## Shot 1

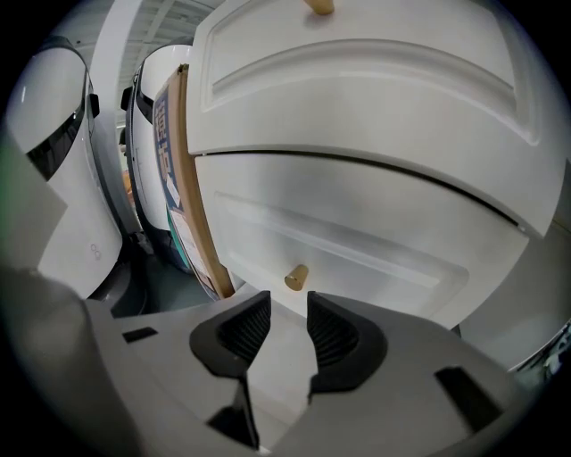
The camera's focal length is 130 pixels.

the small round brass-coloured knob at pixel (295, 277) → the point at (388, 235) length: 0.087m.
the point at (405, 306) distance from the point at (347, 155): 0.137m.
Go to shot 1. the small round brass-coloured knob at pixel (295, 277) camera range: 0.125m.
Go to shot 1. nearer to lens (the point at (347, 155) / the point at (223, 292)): The point at (347, 155).
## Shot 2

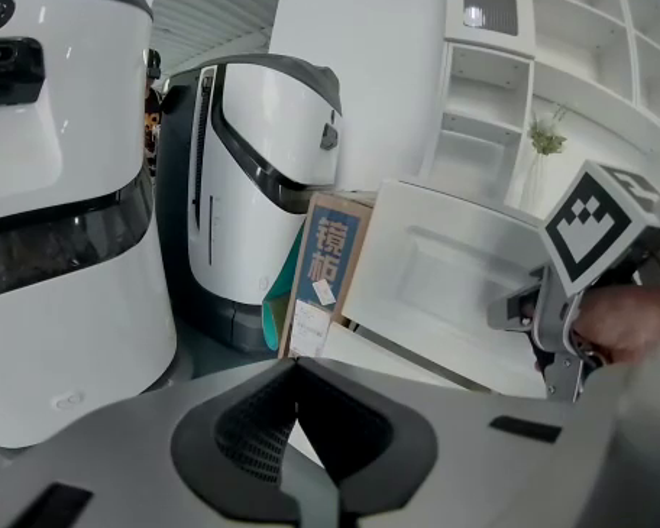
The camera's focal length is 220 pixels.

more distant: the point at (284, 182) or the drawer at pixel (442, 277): The point at (284, 182).
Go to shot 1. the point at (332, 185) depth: 0.087m.
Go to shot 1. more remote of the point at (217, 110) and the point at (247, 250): The point at (247, 250).
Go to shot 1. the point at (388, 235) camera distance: 0.080m.
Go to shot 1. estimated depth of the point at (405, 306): 0.091m.
